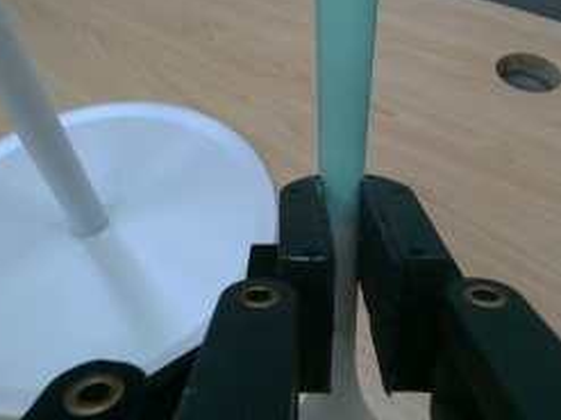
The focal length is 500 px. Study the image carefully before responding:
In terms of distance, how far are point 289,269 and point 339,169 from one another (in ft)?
0.090

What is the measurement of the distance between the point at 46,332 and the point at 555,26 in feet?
1.447

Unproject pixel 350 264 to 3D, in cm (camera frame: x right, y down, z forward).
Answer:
(1.6, 1.2, 11.0)

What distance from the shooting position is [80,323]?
0.815 feet

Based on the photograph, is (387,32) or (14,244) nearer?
(14,244)

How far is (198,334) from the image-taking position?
0.241 metres

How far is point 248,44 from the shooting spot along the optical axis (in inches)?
15.92

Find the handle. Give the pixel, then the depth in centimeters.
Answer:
[346,51], 8.1 centimeters

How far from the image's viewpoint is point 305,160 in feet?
1.057

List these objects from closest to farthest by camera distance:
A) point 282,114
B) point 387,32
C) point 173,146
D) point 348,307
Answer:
1. point 348,307
2. point 173,146
3. point 282,114
4. point 387,32

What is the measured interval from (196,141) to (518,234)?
0.204m

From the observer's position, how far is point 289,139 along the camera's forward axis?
334 millimetres

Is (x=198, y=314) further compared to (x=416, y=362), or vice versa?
(x=198, y=314)

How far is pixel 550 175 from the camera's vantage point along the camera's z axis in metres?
0.305

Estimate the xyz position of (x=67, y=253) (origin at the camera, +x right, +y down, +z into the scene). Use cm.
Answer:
(-11.5, 2.3, 27.3)

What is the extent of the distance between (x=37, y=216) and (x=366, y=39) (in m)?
0.260

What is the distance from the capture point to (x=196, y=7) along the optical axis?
444 mm

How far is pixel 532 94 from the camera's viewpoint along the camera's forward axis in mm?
355
